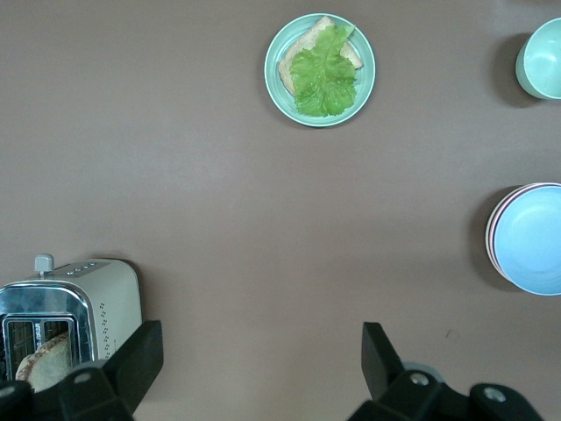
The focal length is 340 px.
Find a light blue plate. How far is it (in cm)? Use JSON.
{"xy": [527, 245], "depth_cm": 62.5}
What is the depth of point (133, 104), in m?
0.627
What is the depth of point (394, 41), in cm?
61.4
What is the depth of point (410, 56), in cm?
61.6
